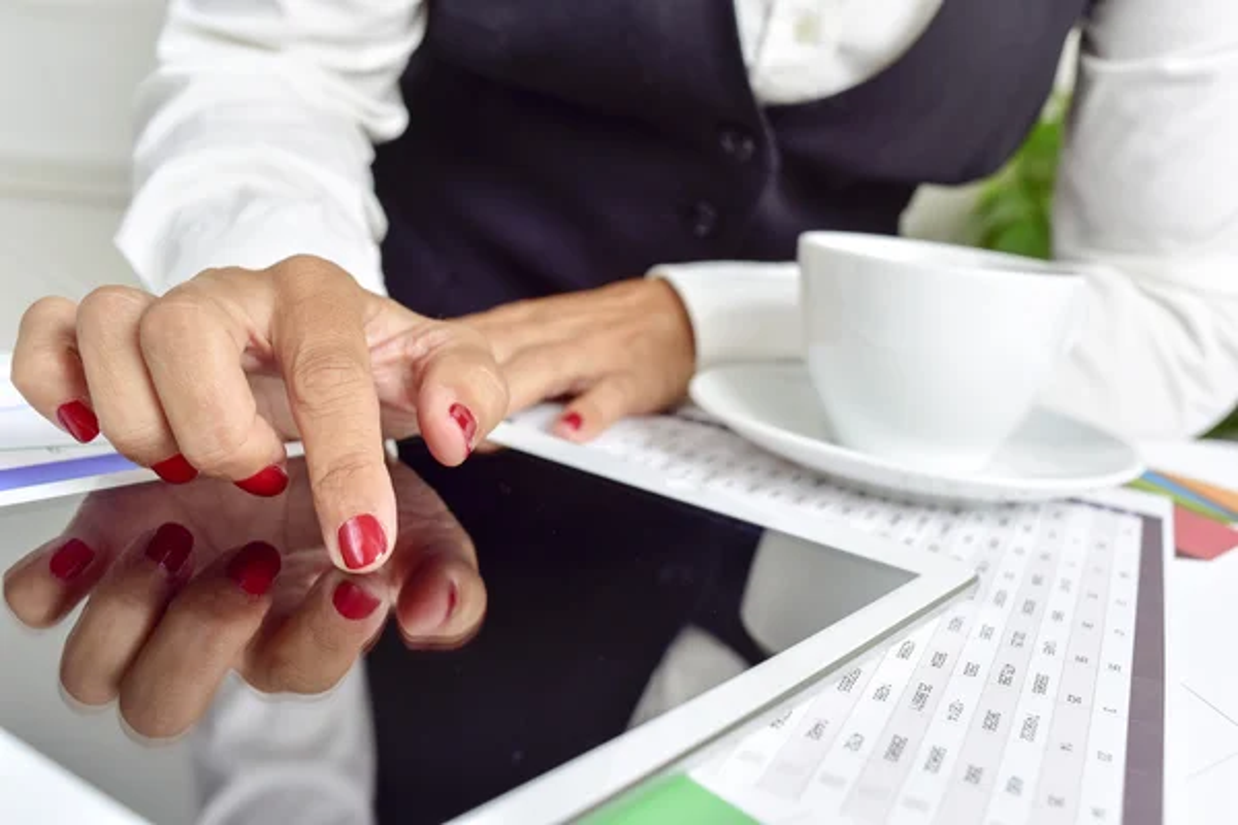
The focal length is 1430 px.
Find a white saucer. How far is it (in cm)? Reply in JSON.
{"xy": [1005, 477], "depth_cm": 46.1}
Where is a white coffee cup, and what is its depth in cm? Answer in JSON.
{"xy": [931, 343], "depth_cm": 43.7}
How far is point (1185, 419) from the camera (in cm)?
61.2
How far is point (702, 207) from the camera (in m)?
0.657
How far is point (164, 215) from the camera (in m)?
0.508
